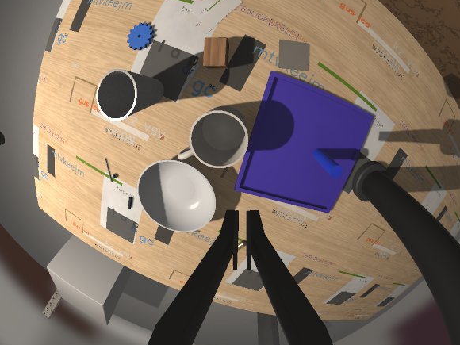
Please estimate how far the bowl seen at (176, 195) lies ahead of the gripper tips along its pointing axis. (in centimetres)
~22.0cm
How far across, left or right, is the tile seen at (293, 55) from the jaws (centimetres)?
8.3cm right
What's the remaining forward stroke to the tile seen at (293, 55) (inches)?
~8.5in
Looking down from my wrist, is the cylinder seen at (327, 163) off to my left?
no
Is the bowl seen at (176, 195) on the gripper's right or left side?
left
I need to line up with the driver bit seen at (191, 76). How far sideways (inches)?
3.3in left
